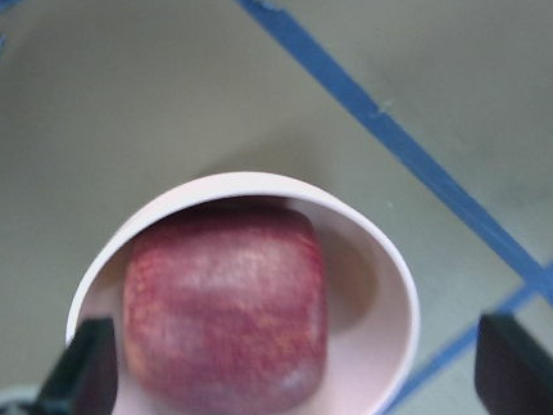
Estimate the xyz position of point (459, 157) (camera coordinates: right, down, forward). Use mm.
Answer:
(75, -21, 248)

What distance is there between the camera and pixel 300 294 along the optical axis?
0.18m

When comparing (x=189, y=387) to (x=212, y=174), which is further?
(x=212, y=174)

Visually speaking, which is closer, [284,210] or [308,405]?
[284,210]

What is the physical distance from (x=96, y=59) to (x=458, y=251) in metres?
0.17

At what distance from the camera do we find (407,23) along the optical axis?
22.2cm

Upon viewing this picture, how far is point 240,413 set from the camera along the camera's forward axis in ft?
0.63

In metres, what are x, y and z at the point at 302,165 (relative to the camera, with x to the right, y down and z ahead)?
(0.010, -0.017, 0.239)

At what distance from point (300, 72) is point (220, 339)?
0.10 m

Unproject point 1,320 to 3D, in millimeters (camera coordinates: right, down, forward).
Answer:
(-116, 48, 249)

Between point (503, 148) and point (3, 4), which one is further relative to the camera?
point (503, 148)

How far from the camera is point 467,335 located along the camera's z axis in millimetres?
287

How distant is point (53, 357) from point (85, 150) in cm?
9.7

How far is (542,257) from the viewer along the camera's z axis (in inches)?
10.81

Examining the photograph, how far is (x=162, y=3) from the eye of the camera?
207 millimetres

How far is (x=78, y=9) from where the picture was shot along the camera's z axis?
0.20 metres

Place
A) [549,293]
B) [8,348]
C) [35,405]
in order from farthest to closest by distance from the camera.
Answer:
[549,293] > [8,348] > [35,405]

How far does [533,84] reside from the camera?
0.785ft

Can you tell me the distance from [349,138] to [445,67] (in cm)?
4.5

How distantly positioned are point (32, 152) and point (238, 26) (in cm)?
9.0

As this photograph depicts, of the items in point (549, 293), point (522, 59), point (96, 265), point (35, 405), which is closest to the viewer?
point (35, 405)

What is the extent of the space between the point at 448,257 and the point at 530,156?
55 mm

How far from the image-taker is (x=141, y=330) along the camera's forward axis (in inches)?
7.24
